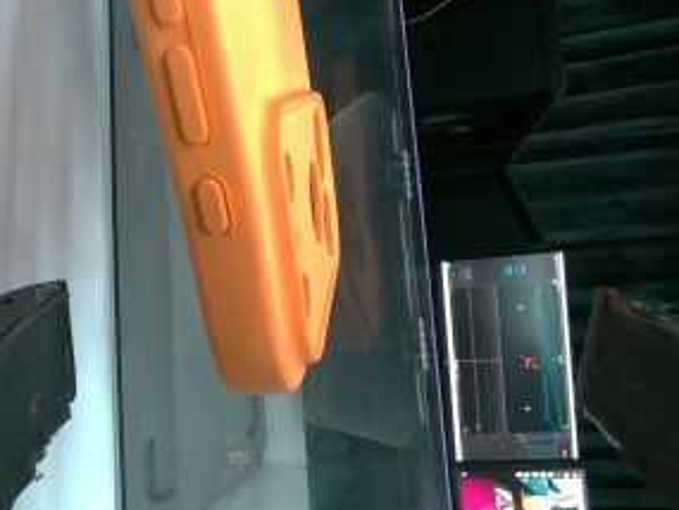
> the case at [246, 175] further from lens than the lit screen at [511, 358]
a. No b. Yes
a
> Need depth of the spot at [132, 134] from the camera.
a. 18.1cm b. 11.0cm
a
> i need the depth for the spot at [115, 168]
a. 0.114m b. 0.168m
b
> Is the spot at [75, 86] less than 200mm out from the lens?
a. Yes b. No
a
